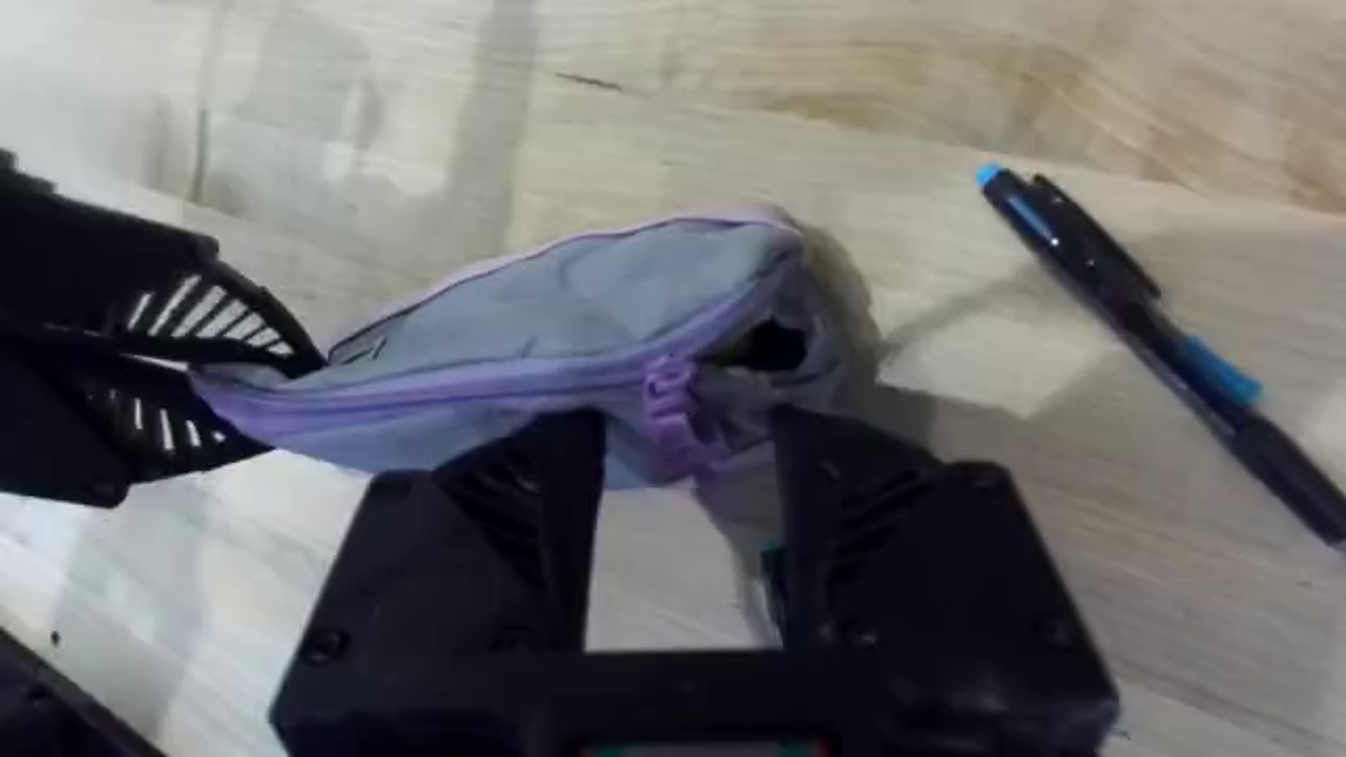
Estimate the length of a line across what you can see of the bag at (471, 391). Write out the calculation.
Actual size ≈ 17.3 cm
Edges: (255, 438), (824, 315)
Size in the image = √((824 - 255)² + (438 - 315)²) = 582 px
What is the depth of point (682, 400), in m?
0.195
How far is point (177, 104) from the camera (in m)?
0.382
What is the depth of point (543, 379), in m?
0.203
